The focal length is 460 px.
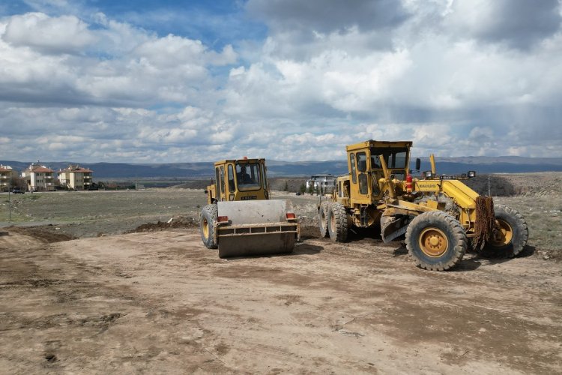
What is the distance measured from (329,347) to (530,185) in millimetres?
39961

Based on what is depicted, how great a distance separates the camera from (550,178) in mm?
42344

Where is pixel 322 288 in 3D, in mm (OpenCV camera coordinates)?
(751, 1820, 8352)

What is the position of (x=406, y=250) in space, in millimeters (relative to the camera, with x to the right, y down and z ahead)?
(3289, 1659, 12117)

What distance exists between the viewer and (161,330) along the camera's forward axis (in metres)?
6.04

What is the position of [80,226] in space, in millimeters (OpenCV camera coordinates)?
(-9395, 1844, 21672)

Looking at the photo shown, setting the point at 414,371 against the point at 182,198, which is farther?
the point at 182,198

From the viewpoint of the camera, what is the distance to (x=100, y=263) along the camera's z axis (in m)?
11.4

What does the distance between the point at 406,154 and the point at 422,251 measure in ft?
11.9

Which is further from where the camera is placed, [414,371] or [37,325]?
[37,325]

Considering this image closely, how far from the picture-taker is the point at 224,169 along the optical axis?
531 inches

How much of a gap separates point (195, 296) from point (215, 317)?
1.29 metres

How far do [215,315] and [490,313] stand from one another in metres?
4.01

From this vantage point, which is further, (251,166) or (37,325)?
(251,166)

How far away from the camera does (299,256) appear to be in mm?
11688

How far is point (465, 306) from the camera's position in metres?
7.08

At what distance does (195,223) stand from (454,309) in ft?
47.9

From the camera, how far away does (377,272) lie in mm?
9727

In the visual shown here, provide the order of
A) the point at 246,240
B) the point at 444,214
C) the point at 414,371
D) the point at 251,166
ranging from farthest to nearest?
the point at 251,166, the point at 246,240, the point at 444,214, the point at 414,371

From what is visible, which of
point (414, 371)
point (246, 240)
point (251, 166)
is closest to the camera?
point (414, 371)

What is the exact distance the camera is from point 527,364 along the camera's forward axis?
5016 mm

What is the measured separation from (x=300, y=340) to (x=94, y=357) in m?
2.39

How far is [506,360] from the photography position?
202 inches
